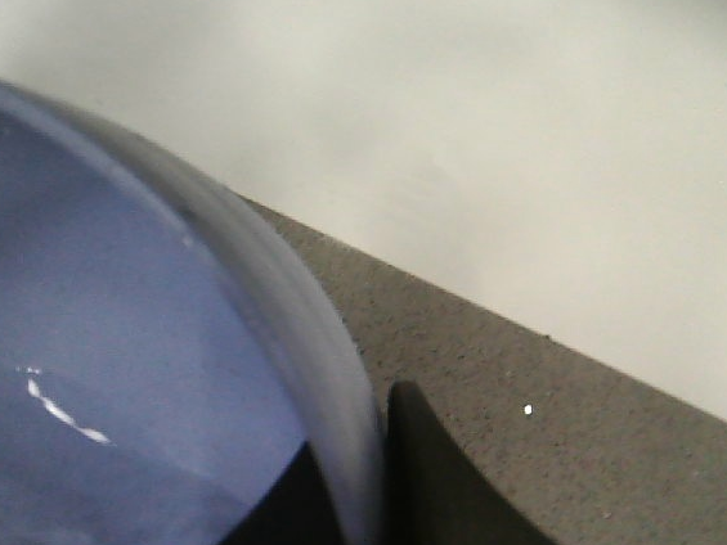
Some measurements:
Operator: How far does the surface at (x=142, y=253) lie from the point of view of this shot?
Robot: 15.1 cm
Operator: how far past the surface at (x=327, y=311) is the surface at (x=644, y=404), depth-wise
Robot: 30.8 cm
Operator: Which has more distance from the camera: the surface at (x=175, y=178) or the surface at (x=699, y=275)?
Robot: the surface at (x=699, y=275)
